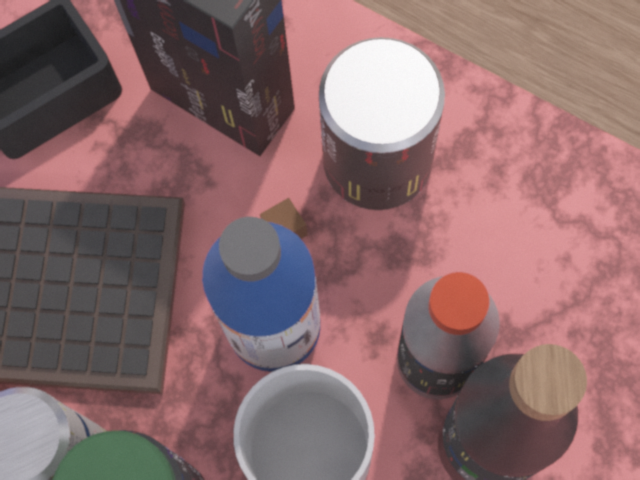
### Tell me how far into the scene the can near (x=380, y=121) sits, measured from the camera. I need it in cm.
62.0 cm

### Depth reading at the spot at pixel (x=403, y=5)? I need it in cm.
153.3 cm

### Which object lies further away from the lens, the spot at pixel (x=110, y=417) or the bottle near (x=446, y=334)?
the spot at pixel (x=110, y=417)

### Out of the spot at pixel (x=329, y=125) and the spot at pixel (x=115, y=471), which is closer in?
the spot at pixel (x=115, y=471)

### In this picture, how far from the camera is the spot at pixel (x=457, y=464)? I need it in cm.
60.8 cm

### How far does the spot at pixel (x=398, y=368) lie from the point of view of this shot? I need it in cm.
68.3 cm

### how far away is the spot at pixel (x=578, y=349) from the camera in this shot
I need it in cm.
68.8 cm

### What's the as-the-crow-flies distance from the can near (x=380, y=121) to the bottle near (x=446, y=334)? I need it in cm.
13.6 cm

